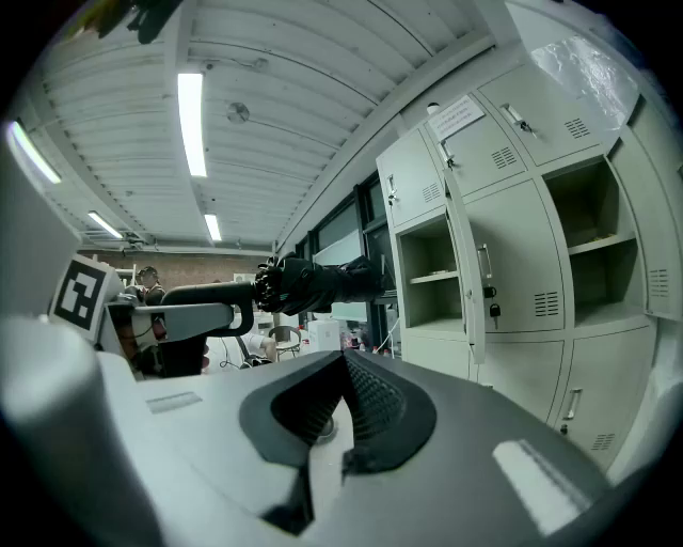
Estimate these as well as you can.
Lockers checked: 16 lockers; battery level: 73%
1. camera to the spot at pixel (302, 182) distance pls
In metres, please.
about 2.25 m
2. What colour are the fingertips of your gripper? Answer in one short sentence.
The fingertips are black.
3. So how far away from us is the spot at pixel (205, 192) in this picture? In metres, please.
about 1.97 m
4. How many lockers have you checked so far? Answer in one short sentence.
I have checked 16 lockers so far.
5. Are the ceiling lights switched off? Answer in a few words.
No, they're lit.
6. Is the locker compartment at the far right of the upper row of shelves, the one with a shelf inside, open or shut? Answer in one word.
Open
7. Can you tell how far the spot at pixel (322, 263) is from the camera? In metres, please.
about 3.00 m
8. distance camera the umbrella at pixel (316, 284)
In metres, please.
about 0.22 m
